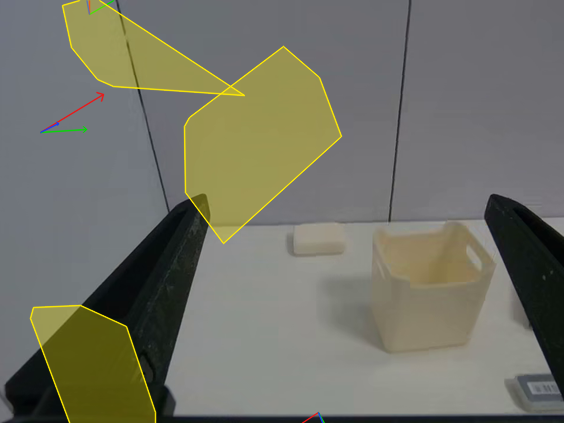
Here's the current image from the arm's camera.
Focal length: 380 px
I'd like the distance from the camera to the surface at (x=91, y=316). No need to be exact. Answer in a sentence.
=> From the lens, the surface at (x=91, y=316) is about 8 cm away.
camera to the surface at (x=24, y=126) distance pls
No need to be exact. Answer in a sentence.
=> The camera is separated from the surface at (x=24, y=126) by 38 cm.
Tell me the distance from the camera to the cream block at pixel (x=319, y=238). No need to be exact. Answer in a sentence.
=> The z-distance from the camera to the cream block at pixel (x=319, y=238) is 61 cm.
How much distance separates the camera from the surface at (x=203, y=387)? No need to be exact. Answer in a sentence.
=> The estimated depth of the surface at (x=203, y=387) from the camera is 43 cm.
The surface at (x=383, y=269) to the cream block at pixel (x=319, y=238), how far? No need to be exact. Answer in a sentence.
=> Between the surface at (x=383, y=269) and the cream block at pixel (x=319, y=238), the distance is 21 cm.
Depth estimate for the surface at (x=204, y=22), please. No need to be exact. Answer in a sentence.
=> The surface at (x=204, y=22) is at a depth of 54 cm.
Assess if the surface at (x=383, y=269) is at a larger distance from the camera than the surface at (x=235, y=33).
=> No
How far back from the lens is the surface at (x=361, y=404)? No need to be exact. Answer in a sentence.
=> The surface at (x=361, y=404) appears at a camera distance of 39 cm.
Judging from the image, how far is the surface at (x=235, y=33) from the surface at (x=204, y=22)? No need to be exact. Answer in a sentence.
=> The surface at (x=235, y=33) and the surface at (x=204, y=22) sit about 4 cm from each other.
